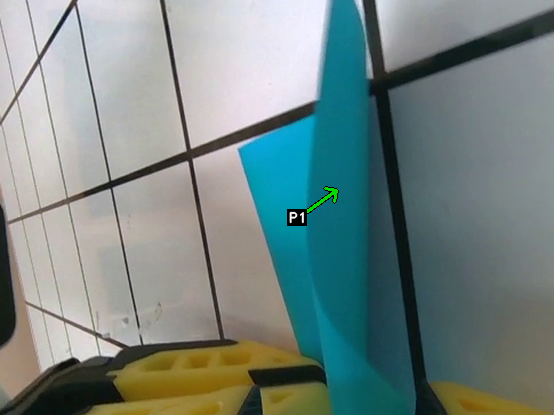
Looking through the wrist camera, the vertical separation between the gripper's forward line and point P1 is 4.0 cm up.
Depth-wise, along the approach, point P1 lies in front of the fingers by 2.0 cm.
